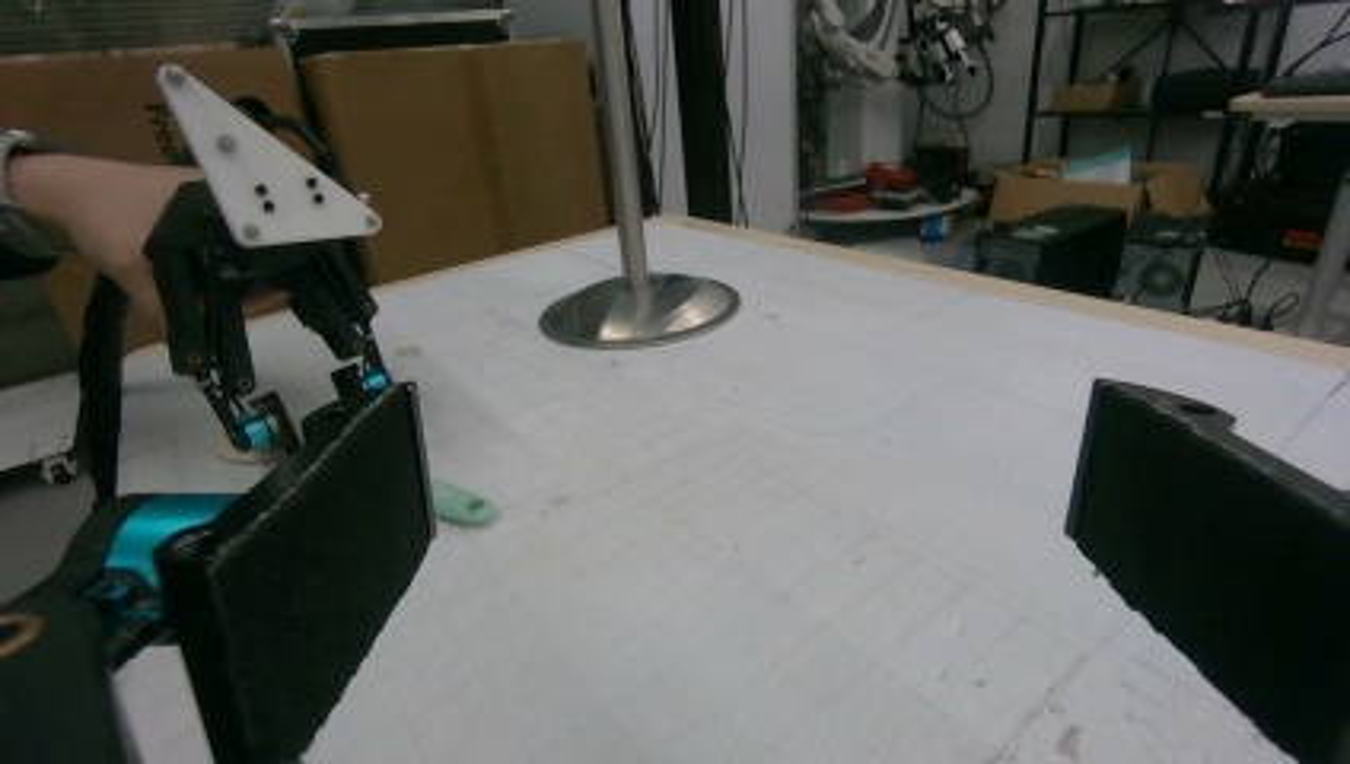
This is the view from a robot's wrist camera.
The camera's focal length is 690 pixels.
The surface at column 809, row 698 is 0.0 cm above the tabletop.
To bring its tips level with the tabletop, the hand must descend 11.2 cm.
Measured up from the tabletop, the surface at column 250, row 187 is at 13.8 cm.
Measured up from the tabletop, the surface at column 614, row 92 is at 15.2 cm.
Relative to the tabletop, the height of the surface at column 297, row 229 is 11.8 cm.
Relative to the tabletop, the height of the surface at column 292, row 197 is 13.1 cm.
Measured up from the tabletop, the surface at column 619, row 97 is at 14.8 cm.
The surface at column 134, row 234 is 11.8 cm above the tabletop.
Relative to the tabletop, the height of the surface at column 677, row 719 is 0.0 cm.
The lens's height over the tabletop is 16.6 cm.
